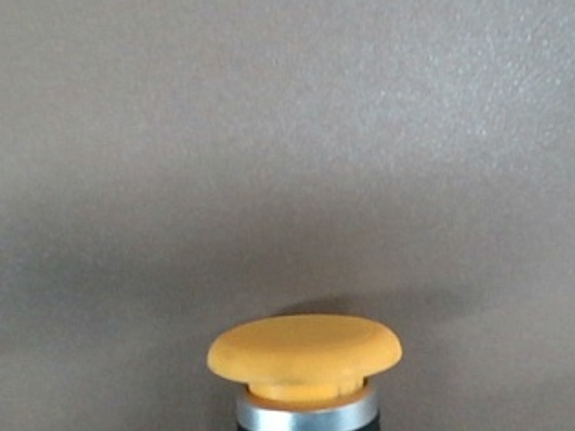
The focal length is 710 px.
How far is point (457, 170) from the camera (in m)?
0.16
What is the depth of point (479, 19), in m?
0.15
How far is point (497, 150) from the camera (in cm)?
15.9
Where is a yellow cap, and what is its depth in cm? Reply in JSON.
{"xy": [296, 360], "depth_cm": 13.7}
